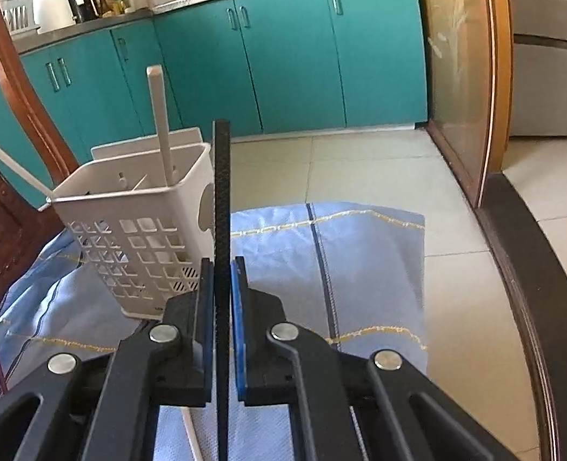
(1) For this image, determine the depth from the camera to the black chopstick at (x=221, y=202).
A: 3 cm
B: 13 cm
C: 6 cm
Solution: B
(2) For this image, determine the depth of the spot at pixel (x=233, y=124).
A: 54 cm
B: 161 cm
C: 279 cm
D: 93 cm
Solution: B
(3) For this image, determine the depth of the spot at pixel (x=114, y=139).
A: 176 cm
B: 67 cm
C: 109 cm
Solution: C
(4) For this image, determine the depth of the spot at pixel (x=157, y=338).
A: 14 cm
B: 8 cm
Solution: B
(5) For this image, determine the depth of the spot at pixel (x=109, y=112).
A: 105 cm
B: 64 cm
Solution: A
